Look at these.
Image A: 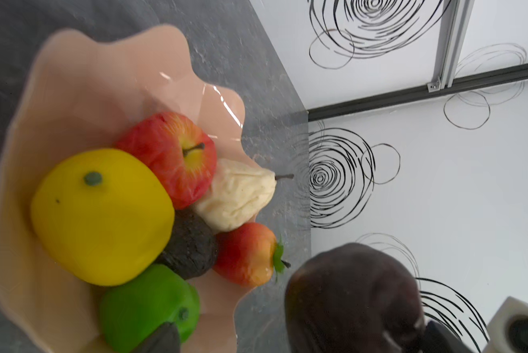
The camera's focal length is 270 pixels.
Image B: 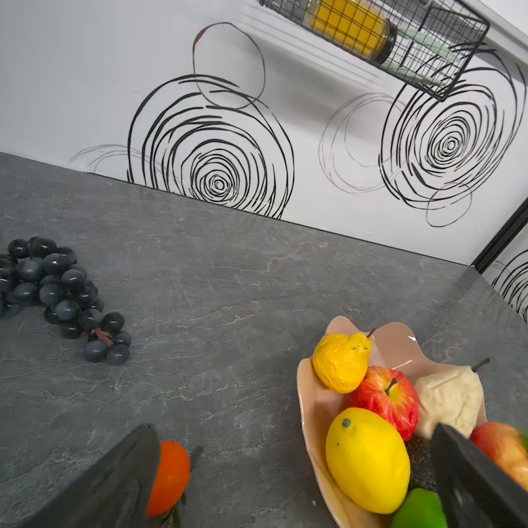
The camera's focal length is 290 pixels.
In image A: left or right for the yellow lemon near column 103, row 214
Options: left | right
left
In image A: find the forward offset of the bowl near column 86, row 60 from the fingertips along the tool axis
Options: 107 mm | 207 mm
107 mm
